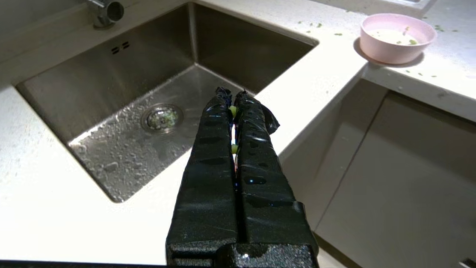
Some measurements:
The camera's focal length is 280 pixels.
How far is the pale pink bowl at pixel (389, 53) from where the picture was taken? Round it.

roughly 49 cm

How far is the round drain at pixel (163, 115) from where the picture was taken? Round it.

roughly 76 cm

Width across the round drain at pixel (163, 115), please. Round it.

roughly 11 cm

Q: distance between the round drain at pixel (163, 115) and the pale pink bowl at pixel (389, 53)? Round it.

roughly 52 cm

